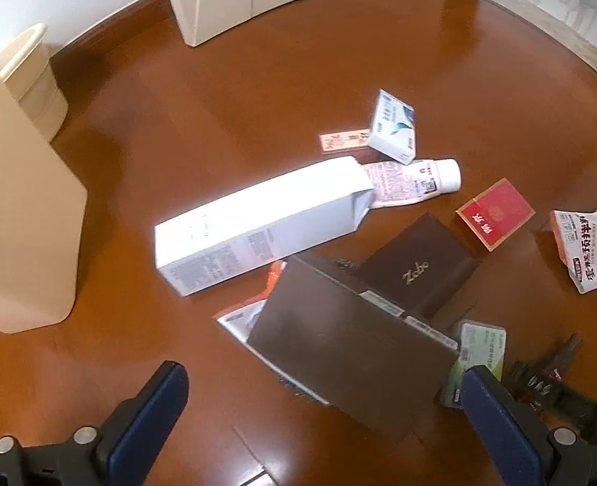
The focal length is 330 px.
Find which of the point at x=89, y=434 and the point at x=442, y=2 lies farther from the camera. point at x=442, y=2
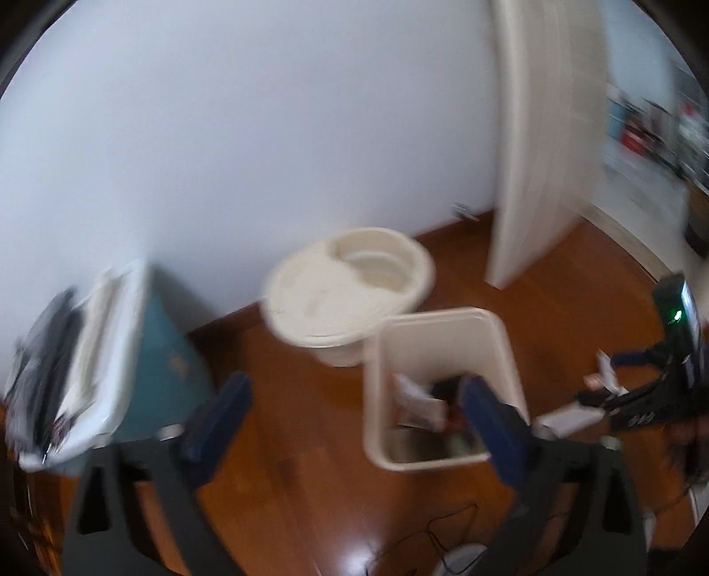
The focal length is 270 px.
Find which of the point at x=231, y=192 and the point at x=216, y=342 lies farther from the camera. point at x=216, y=342
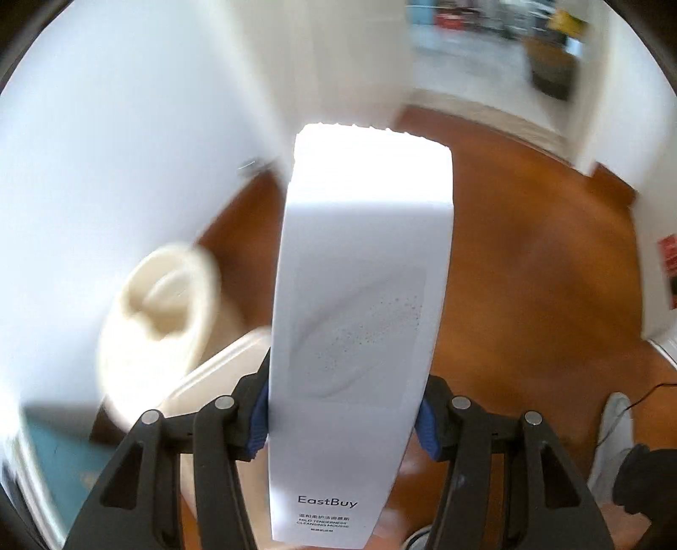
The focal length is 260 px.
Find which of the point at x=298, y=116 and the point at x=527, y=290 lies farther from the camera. point at x=527, y=290
